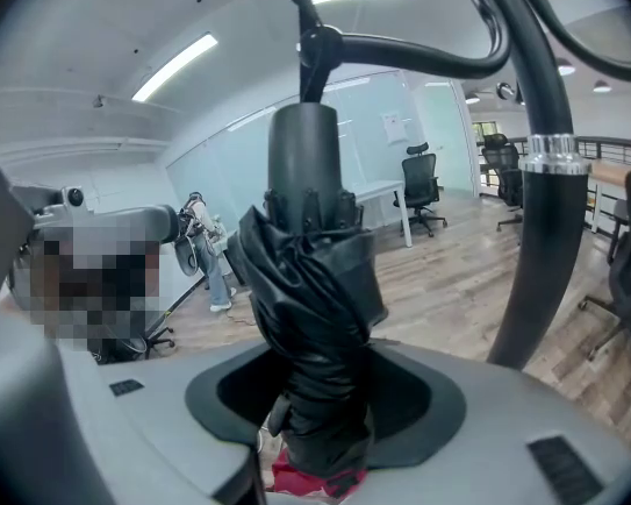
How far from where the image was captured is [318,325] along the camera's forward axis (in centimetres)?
8.0

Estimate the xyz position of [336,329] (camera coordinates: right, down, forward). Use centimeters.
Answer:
(1.0, 3.8, 8.2)

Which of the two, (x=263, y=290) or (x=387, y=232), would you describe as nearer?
(x=263, y=290)

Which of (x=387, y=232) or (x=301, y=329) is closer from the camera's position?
(x=301, y=329)

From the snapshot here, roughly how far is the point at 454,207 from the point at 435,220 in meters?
0.637

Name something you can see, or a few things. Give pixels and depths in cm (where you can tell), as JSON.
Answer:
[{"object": "coat rack", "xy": [549, 211]}, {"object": "folded black umbrella", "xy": [310, 303], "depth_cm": 7.8}]

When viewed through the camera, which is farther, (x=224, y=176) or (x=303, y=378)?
(x=224, y=176)

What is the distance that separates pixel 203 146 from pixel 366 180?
2.992 metres

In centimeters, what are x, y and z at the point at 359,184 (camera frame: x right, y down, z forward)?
(69.7, -108.1, 260.5)

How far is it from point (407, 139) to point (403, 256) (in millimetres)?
1947

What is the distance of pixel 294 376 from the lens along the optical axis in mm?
89

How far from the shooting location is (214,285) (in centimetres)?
206.4

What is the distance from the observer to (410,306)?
121.5 centimetres

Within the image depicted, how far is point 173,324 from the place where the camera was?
2223 millimetres

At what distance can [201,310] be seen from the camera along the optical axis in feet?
7.687

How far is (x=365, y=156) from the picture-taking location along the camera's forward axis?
96.33 inches

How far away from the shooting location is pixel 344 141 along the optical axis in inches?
94.44

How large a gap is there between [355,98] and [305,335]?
10.509ft
